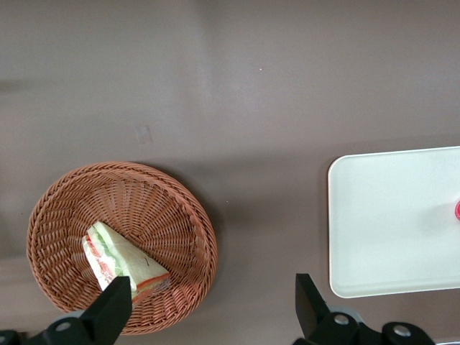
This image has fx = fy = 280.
Starting from the middle of the photo, should the arm slide right or left to touch the sandwich?
1: right
2: left
2: left
If this image were projected onto a see-through screen, is the sandwich on the left or right for viewers behind the screen?
1: left
2: right
2: right
